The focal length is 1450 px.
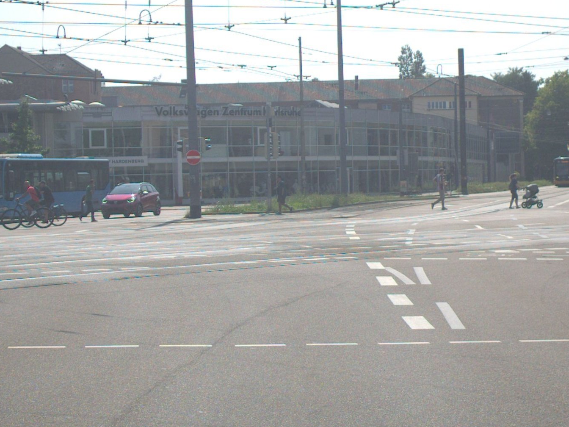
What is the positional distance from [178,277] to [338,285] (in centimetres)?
288

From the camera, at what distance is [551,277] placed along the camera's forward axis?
22.6 metres

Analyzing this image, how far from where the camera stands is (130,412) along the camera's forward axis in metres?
9.75

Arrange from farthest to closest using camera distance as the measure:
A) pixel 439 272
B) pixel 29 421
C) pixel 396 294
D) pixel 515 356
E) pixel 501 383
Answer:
pixel 439 272
pixel 396 294
pixel 515 356
pixel 501 383
pixel 29 421

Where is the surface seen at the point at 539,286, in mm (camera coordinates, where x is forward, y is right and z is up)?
(21150, 3726, -1052)

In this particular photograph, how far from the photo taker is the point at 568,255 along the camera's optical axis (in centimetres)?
2717

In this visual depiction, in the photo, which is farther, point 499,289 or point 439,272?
point 439,272

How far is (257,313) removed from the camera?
17.5 metres

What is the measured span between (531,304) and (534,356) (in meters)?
5.25

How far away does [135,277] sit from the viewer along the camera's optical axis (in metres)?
22.6

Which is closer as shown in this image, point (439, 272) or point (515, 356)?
point (515, 356)

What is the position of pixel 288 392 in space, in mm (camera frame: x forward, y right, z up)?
(10817, 25, -1323)

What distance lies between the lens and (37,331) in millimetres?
15324

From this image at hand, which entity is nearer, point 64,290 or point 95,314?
point 95,314

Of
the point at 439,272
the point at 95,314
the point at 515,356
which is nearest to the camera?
the point at 515,356

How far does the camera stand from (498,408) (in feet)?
32.6

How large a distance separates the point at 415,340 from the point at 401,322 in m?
1.88

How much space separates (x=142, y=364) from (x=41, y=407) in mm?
2624

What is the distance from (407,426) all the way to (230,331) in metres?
6.39

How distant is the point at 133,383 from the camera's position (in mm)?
11194

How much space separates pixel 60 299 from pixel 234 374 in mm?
7612

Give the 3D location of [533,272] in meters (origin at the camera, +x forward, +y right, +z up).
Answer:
(23.38, 4.01, -0.95)

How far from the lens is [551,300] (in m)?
18.9
